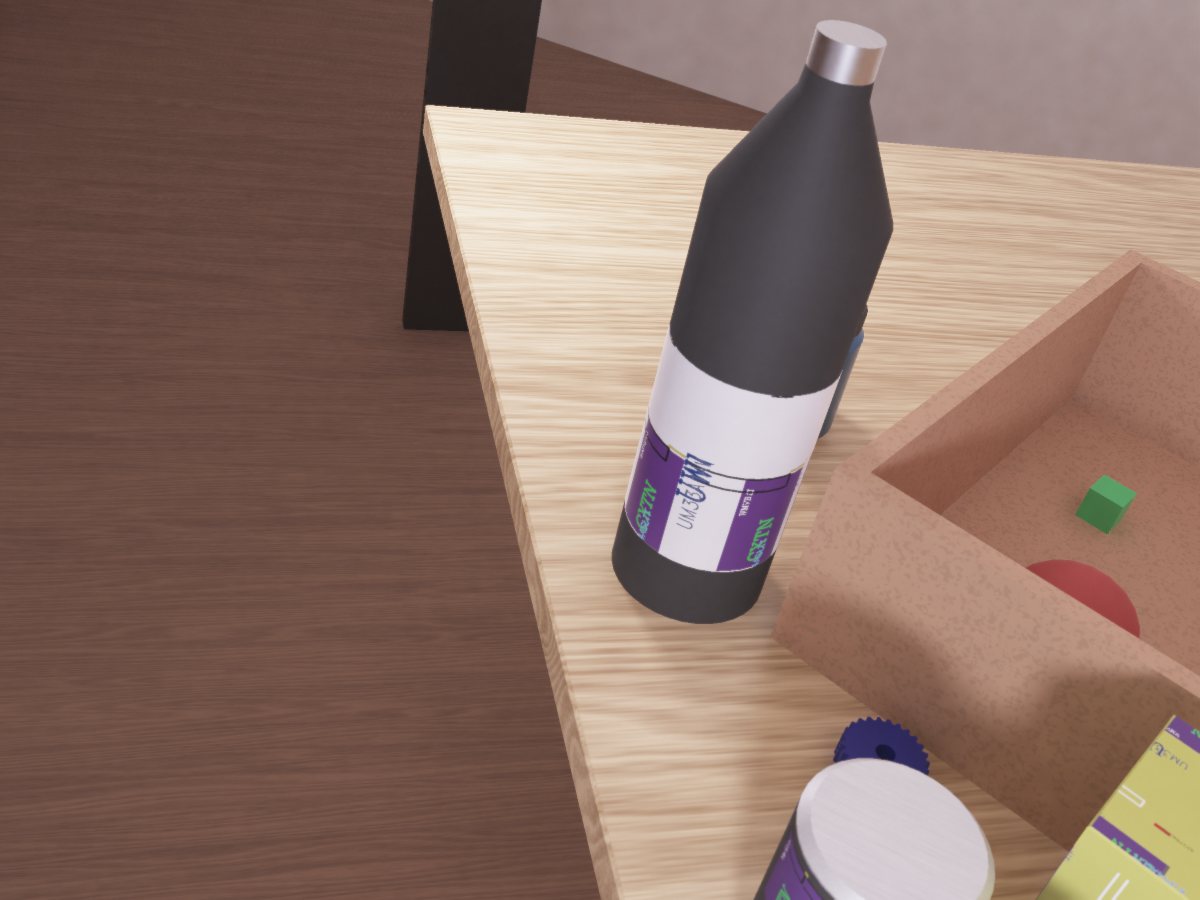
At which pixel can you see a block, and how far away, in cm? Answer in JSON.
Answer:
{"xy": [1105, 504], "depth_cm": 78.8}

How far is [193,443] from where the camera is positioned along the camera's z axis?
214.1cm

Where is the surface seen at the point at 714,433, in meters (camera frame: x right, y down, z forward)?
(0.055, -0.008, 0.593)

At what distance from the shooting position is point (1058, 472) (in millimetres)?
841

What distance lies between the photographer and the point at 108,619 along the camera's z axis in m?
1.807

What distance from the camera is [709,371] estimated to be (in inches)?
22.73

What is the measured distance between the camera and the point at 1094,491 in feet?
2.593

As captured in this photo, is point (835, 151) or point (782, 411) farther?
point (782, 411)

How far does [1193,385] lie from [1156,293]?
70 mm

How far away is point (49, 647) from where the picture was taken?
1.749m

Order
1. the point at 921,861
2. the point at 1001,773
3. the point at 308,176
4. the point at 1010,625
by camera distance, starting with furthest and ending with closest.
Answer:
the point at 308,176
the point at 1001,773
the point at 1010,625
the point at 921,861

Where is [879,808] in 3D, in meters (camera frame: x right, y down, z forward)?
(0.103, 0.132, 0.455)

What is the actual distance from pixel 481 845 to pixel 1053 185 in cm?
107.0

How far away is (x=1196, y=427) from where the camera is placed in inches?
34.19

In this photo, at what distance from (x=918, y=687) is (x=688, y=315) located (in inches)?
8.66

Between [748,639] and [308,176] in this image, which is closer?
[748,639]

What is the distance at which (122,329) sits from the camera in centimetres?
235.9

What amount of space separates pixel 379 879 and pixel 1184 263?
116.9 centimetres
